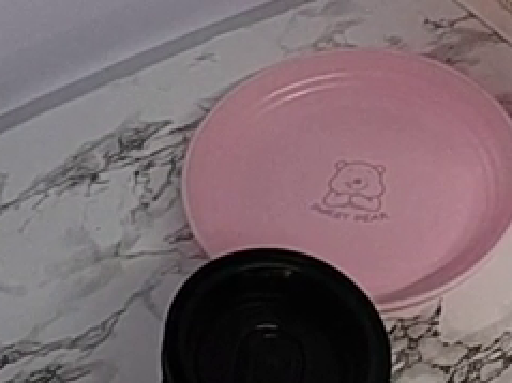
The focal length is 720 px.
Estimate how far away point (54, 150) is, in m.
0.487
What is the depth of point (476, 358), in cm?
35.6
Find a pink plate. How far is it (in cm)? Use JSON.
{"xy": [369, 161], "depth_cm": 43.9}
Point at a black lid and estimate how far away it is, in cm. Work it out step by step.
Location: (275, 343)
Opposite edges: (163, 348), (388, 348)
Size in the image = 388 - 163 = 225 px
Real size ≈ 9.0 cm
Depth = focal length * real size / size in the image = 720 * 9.0 / 225 = 28.8 cm
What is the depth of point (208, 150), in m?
0.440
